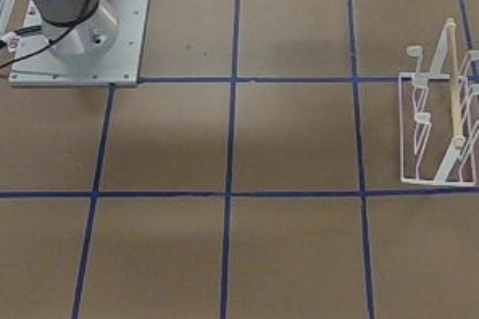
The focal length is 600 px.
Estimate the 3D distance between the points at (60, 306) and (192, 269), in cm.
21.8
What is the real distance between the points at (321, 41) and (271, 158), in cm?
28.4
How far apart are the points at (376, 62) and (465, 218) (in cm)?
35.3
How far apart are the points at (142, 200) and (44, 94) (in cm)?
31.0
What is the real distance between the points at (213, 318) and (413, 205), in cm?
39.0
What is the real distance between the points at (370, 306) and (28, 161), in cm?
66.2
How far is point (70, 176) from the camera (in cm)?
108.2
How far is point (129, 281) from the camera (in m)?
0.99
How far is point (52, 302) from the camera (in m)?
0.97
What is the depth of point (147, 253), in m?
1.01
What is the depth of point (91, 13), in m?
1.13
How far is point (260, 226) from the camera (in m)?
1.03
